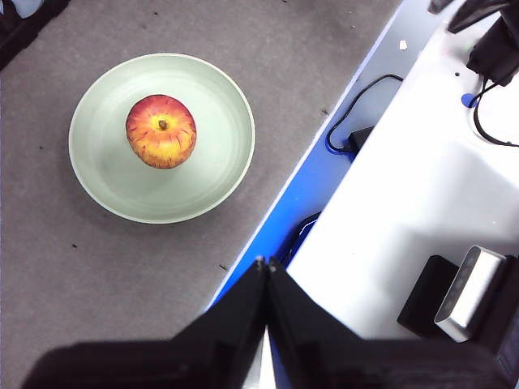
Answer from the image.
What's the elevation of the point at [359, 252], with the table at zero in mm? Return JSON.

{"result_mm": 0}

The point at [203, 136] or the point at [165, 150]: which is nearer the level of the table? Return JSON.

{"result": "point at [203, 136]"}

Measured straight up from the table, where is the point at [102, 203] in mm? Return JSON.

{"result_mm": 22}

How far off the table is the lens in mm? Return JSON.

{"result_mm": 405}

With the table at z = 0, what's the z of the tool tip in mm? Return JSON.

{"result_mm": 270}

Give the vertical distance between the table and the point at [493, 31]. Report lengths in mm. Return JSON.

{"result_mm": 57}

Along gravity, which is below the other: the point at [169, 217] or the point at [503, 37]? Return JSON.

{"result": "point at [169, 217]"}

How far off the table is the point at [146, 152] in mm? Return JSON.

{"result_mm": 55}

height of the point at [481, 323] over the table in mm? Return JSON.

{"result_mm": 64}

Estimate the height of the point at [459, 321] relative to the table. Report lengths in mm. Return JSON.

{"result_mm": 61}

